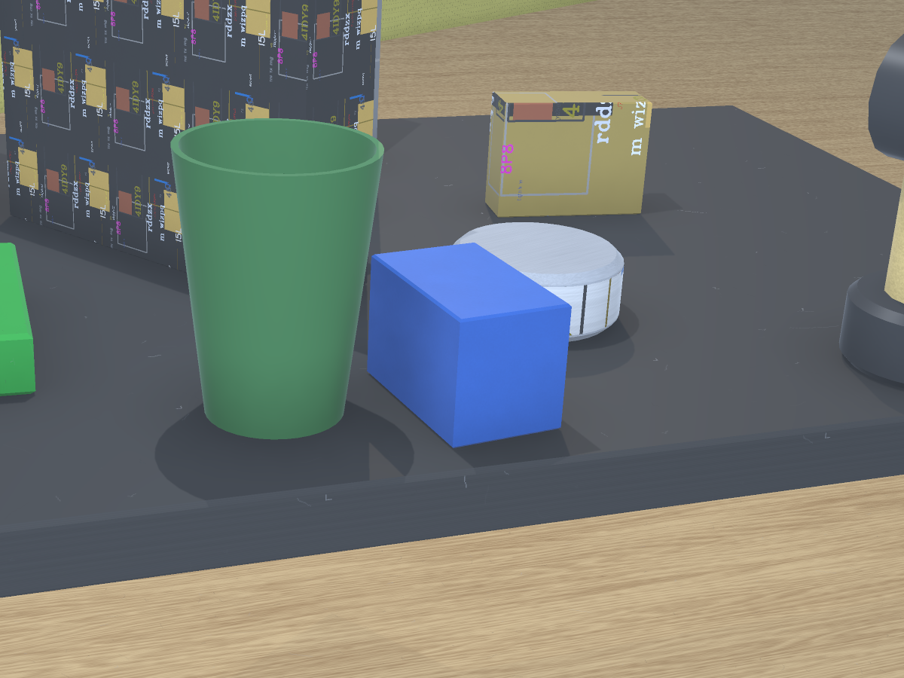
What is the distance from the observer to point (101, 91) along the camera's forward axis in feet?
2.66

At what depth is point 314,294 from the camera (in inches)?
24.18

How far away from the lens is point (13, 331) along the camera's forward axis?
0.66m

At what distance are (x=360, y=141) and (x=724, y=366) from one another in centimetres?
21.0

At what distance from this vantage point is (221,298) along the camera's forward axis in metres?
0.62

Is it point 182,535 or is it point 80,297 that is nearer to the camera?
point 182,535

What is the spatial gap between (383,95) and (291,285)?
3693mm

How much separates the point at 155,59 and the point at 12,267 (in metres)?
0.13

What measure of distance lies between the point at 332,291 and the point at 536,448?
10.7cm

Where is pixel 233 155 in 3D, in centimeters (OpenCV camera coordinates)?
(-9.1, -7.6, 65.7)

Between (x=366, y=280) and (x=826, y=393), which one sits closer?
(x=826, y=393)

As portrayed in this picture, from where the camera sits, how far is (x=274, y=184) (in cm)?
58.7

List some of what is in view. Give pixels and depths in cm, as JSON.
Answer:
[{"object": "cup", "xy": [276, 266], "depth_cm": 60.3}, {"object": "box", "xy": [567, 153], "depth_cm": 92.2}]

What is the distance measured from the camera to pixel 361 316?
0.77 metres

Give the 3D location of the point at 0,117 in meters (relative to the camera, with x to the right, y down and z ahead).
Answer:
(-1.096, -0.538, 3.826)

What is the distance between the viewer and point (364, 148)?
64.4 cm

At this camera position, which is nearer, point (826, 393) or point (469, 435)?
point (469, 435)

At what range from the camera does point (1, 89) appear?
151.25 inches
